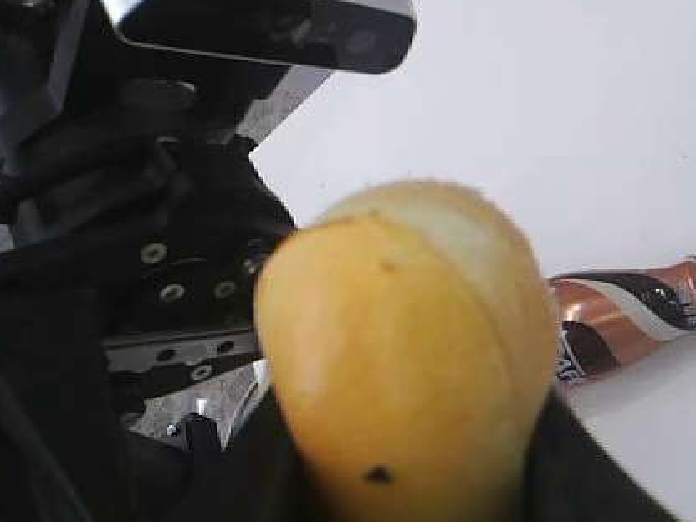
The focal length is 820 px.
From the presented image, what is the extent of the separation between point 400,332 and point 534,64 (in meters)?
0.549

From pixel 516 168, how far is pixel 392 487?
1.631 feet

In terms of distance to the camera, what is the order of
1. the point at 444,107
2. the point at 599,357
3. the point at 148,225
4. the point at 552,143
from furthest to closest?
the point at 444,107 > the point at 552,143 > the point at 599,357 > the point at 148,225

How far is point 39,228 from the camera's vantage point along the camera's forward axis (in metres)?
0.197

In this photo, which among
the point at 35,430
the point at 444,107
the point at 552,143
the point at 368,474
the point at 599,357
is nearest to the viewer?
the point at 368,474

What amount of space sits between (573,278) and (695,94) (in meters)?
0.154

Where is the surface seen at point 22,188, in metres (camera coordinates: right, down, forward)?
(-0.072, -0.016, 0.190)

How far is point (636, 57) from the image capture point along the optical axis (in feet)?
1.732

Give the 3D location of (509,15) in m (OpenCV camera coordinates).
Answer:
(0.127, -0.194, 0.634)

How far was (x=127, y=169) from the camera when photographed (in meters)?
0.194

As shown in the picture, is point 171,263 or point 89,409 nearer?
point 89,409

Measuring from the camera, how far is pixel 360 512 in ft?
0.283

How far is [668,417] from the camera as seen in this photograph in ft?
1.357

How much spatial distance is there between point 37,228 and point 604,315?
0.959 feet

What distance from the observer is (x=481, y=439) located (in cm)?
8.3

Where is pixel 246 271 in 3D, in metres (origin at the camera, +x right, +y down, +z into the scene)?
(-0.026, 0.003, 0.212)

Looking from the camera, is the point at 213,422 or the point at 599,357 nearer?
the point at 599,357

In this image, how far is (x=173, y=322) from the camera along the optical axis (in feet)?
0.700

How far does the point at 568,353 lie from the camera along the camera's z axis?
0.416 m

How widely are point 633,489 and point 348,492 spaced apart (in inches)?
1.14

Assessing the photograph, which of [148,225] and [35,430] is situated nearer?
[35,430]

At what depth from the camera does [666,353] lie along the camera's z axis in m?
0.428

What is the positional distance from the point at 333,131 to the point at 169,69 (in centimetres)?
55.0
